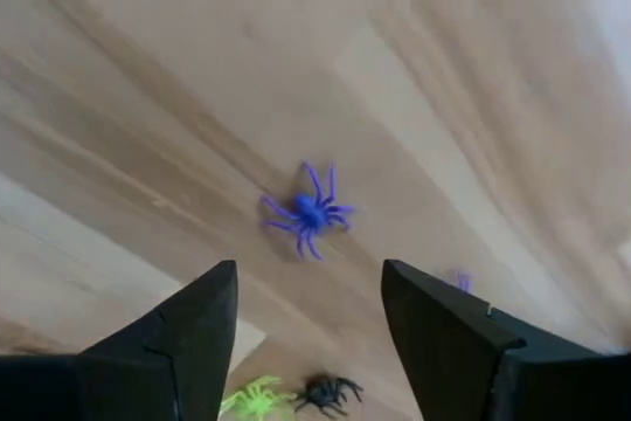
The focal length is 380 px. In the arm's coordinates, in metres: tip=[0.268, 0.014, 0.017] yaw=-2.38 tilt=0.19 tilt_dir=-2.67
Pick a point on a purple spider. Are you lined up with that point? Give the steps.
Purple spider: pixel (307, 213)
Where the gripper would land: (292, 227)
Offset right in the image ≈ 0.006 m
Offset up in the image ≈ 0.006 m
Image right, in the arm's axes = (cos(yaw), sin(yaw)) = (cos(-2.38), sin(-2.38)) = (-0.724, -0.690)
Image up, in the arm's axes = (-sin(yaw), cos(yaw)) = (0.690, -0.724)
Move = offset right × image right + offset up × image up = 0.006 × (-0.724, -0.690) + 0.006 × (0.690, -0.724) = (0.000, -0.008) m
New position = tip + move = (0.268, 0.014) + (0.000, -0.008) = (0.268, 0.006) m
Distance to move = √(0.000² + (-0.008)²) = 0.008 m
Lined up (within 0.02 m)? 0.008 < 0.02, so yes
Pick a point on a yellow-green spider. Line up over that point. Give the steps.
Yellow-green spider: pixel (255, 401)
Where the gripper would land: (292, 227)
Offset right in the image ≈ -0.016 m
Offset up in the image ≈ -0.085 m
Image right, in the arm's axes = (cos(yaw), sin(yaw)) = (cos(-2.38), sin(-2.38)) = (-0.724, -0.690)
Image up, in the arm's axes = (-sin(yaw), cos(yaw)) = (0.690, -0.724)
Move = offset right × image right + offset up × image up = -0.016 × (-0.724, -0.690) + (-0.085) × (0.690, -0.724) = (-0.047, 0.073) m
New position = tip + move = (0.268, 0.014) + (-0.047, 0.073) = (0.221, 0.087) m
Distance to move = √((-0.047)² + 0.073²) = 0.087 m
Lined up before the move (within 0.02 m)? 0.087 ≥ 0.02, so no
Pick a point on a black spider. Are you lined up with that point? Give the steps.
Black spider: pixel (327, 392)
Where the gripper would land: (292, 227)
Offset right in the image ≈ 0.018 m
Offset up in the image ≈ -0.087 m
Image right, in the arm's axes = (cos(yaw), sin(yaw)) = (cos(-2.38), sin(-2.38)) = (-0.724, -0.690)
Image up, in the arm's axes = (-sin(yaw), cos(yaw)) = (0.690, -0.724)
Move = offset right × image right + offset up × image up = 0.018 × (-0.724, -0.690) + (-0.087) × (0.690, -0.724) = (-0.073, 0.051) m
New position = tip + move = (0.268, 0.014) + (-0.073, 0.051) = (0.195, 0.065) m
Distance to move = √((-0.073)² + 0.051²) = 0.089 m
Lined up (within 0.02 m)? 0.089 ≥ 0.02, so no
